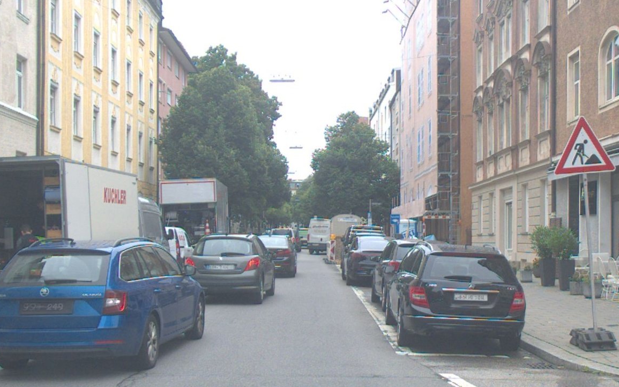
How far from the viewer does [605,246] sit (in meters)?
23.9

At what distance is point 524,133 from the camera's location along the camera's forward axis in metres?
33.3

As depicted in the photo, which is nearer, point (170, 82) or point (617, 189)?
point (617, 189)

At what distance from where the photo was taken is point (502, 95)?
3625cm

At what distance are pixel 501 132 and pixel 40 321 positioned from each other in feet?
99.2

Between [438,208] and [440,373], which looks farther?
[438,208]

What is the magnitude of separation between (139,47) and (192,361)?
158 feet

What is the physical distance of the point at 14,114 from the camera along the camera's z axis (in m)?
33.3

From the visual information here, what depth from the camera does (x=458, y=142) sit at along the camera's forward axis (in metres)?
47.7

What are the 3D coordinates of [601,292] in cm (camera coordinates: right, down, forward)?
(663, 214, 1927)

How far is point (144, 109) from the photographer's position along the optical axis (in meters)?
58.3

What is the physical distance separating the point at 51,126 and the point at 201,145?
18.6m

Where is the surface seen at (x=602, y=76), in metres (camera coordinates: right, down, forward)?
(8.27, -3.17, 24.17)

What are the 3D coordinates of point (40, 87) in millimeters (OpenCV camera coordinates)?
(-10995, -4124, 36403)

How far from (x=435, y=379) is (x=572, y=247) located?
13.9 meters

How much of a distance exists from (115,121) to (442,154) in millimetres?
20127

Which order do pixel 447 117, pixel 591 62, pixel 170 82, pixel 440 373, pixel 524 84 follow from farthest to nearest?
pixel 170 82 → pixel 447 117 → pixel 524 84 → pixel 591 62 → pixel 440 373

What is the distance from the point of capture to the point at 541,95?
30639 millimetres

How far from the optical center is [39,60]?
1434 inches

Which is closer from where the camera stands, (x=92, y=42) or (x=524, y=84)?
(x=524, y=84)

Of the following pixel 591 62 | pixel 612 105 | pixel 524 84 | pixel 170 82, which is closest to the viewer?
pixel 612 105

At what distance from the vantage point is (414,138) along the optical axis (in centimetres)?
5713

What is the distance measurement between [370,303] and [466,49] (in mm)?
30259
